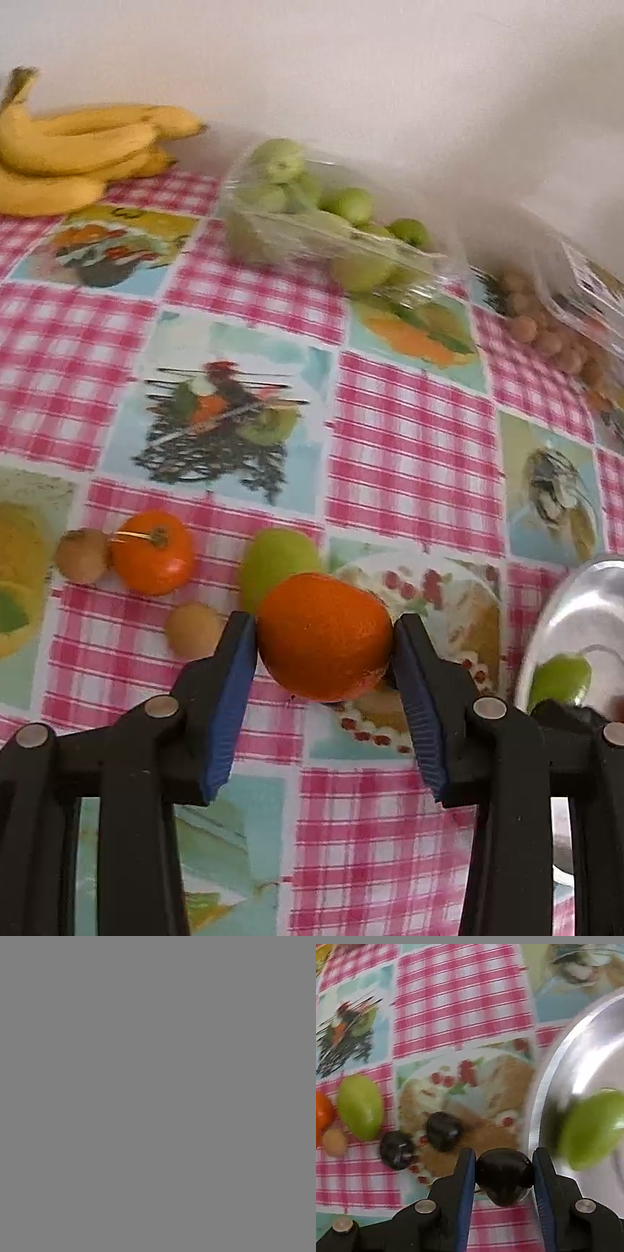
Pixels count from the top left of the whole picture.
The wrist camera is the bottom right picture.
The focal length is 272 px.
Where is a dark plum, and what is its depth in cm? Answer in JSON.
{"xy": [504, 1176], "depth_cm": 10.9}
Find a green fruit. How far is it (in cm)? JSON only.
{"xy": [595, 1129], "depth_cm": 14.7}
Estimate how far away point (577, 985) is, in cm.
21.0
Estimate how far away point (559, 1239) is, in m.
0.069
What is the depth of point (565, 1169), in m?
0.167
